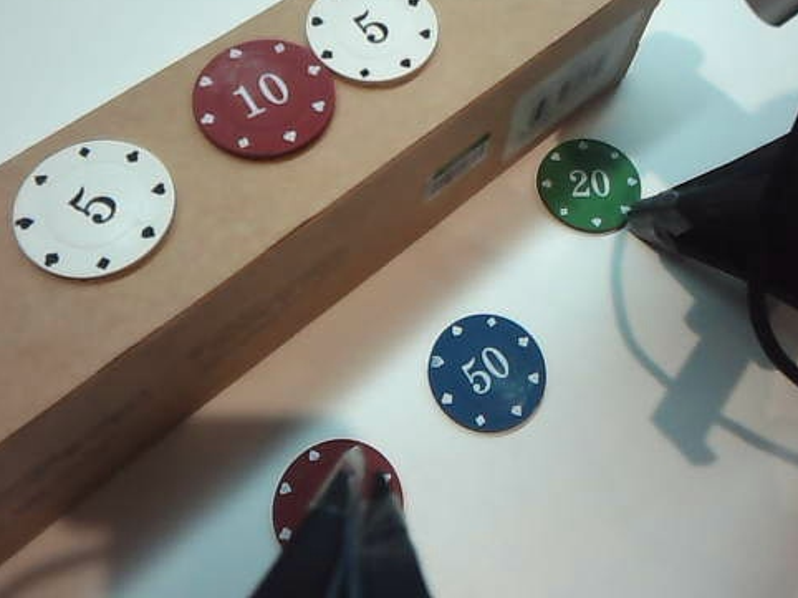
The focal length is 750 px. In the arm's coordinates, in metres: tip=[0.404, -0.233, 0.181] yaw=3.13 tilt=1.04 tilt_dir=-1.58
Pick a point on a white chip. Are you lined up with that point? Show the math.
White chip: pixel (93, 207)
Where the gripper would land if lowered vertically: (389, 587)
Error right in the picture: about -0.075 m
Error up in the picture: about 0.077 m
Picture right, in the arm's axes = (cos(yaw), sin(yaw)) = (cos(3.13), sin(3.13)) = (-1.000, 0.012)
Picture up, in the arm's axes = (-sin(yaw), cos(yaw)) = (-0.012, -1.000)
Move = error right * picture right + error up * picture up = -0.075 * (-1.000, 0.012) + 0.077 * (-0.012, -1.000) = (0.074, -0.078) m
New position = tip + move = (0.404, -0.233) + (0.074, -0.078) = (0.478, -0.311) m
Distance to move = sqrt(0.074^2 + (-0.078)^2) = 0.108 m
Lined up (within 0.02 m)? 0.108 >= 0.02, so no
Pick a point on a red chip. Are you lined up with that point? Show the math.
Red chip: pixel (262, 96)
Where the gripper would land if lowered vertically: (389, 587)
Error right in the picture: about -0.037 m
Error up in the picture: about 0.113 m
Picture right, in the arm's axes = (cos(yaw), sin(yaw)) = (cos(3.13), sin(3.13)) = (-1.000, 0.012)
Picture up, in the arm's axes = (-sin(yaw), cos(yaw)) = (-0.012, -1.000)
Move = error right * picture right + error up * picture up = -0.037 * (-1.000, 0.012) + 0.113 * (-0.012, -1.000) = (0.036, -0.113) m
New position = tip + move = (0.404, -0.233) + (0.036, -0.113) = (0.440, -0.346) m
Distance to move = sqrt(0.036^2 + (-0.113)^2) = 0.119 m
Lined up (within 0.02 m)? 0.119 >= 0.02, so no
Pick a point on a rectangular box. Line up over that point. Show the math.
Rectangular box: pixel (35, 378)
Where the gripper would land if lowered vertically: (389, 587)
Error right in the picture: about -0.079 m
Error up in the picture: about 0.035 m
Picture right, in the arm's axes = (cos(yaw), sin(yaw)) = (cos(3.13), sin(3.13)) = (-1.000, 0.012)
Picture up, in the arm's axes = (-sin(yaw), cos(yaw)) = (-0.012, -1.000)
Move = error right * picture right + error up * picture up = -0.079 * (-1.000, 0.012) + 0.035 * (-0.012, -1.000) = (0.079, -0.036) m
New position = tip + move = (0.404, -0.233) + (0.079, -0.036) = (0.483, -0.269) m
Distance to move = sqrt(0.079^2 + (-0.036)^2) = 0.087 m
Lined up before moving (within 0.02 m)? 0.087 >= 0.02, so no
